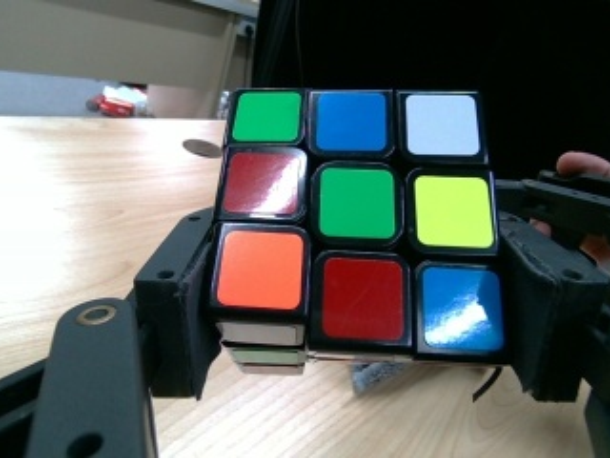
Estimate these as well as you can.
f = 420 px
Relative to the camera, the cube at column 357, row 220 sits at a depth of 0.088 m.
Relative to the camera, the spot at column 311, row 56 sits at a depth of 1.454 m.
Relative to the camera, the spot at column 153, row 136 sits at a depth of 0.468 m.
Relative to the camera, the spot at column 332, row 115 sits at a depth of 0.097 m.
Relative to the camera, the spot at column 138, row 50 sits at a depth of 1.556 m.
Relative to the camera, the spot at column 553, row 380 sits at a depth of 0.074 m.
